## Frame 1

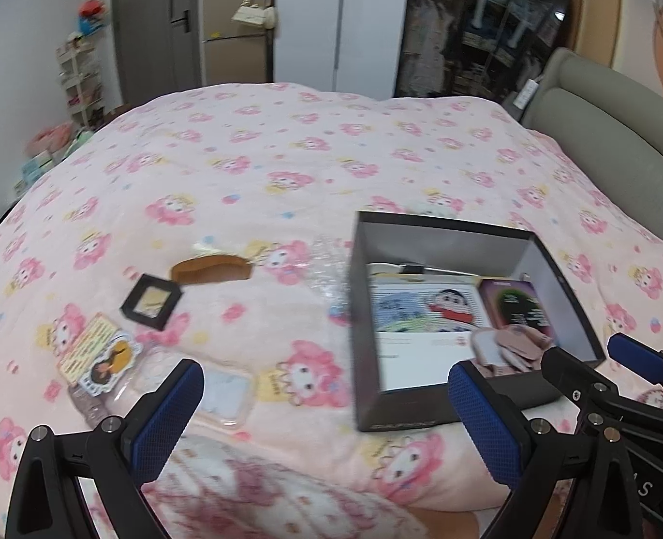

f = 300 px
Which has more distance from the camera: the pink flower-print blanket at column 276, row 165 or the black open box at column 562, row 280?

The pink flower-print blanket

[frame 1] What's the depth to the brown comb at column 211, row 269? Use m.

0.399 meters

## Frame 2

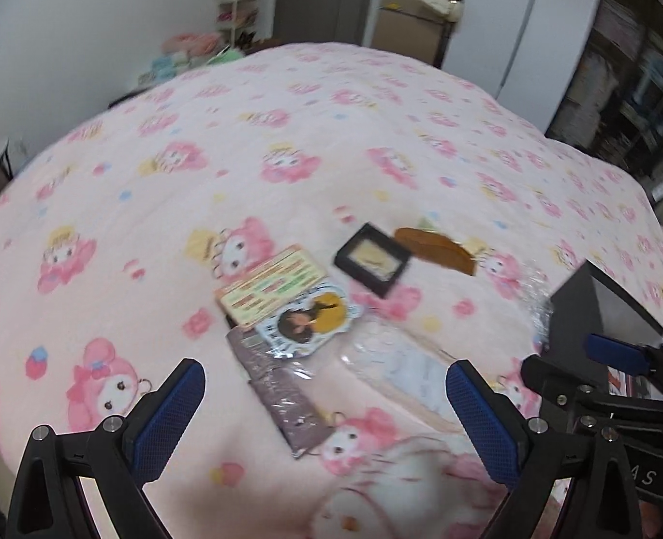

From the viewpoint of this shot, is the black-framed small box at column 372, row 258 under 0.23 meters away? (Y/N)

N

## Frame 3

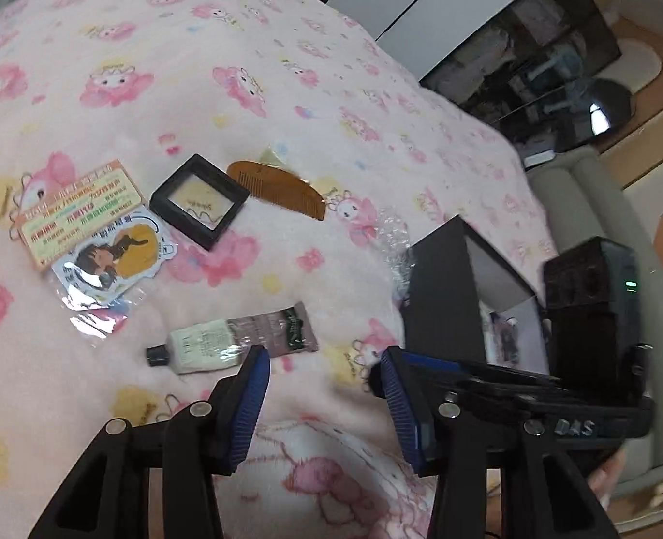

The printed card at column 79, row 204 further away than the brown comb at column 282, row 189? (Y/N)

N

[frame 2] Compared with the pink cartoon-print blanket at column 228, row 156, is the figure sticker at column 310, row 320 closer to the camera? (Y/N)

Y

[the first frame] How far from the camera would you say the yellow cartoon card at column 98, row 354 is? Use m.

0.277 meters

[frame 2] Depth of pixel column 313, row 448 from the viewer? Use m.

0.217 meters

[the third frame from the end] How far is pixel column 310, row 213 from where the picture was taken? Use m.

0.502 meters

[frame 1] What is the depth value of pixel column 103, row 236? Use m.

0.391 meters

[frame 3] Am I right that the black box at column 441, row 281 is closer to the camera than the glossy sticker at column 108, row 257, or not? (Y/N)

N

